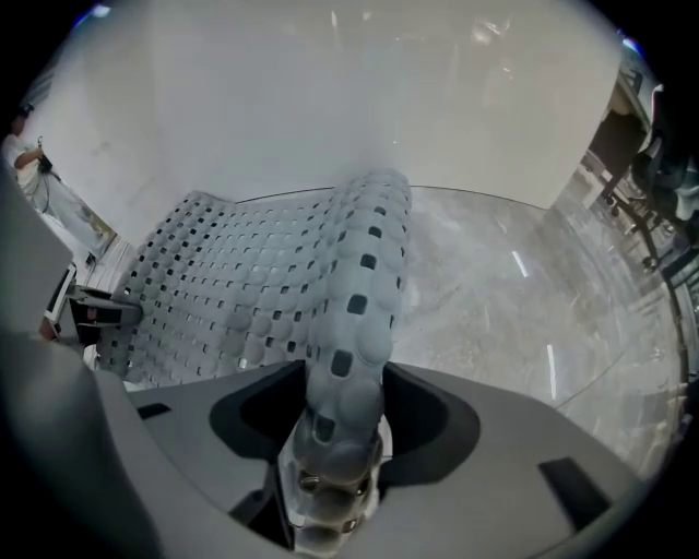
Which is closest to the camera between the surface at (425, 197) and the surface at (414, 295)?
Answer:
surface at (414, 295)
Which is closest to the camera between the surface at (386, 133) and the surface at (275, 154)?
Answer:
surface at (386, 133)
Which is closest to the camera between the surface at (436, 300) and the surface at (412, 188)?
Answer:
surface at (436, 300)
Between the surface at (431, 164) and the surface at (412, 188), what's the distance (centimetres)?
Answer:
4.8
From where this photo was taken, how far away is the surface at (431, 164) (centimetres)?
Answer:
19.9
Between the surface at (414, 295) and the surface at (436, 300), how far is it (centimetres)?
Answer:
2.3
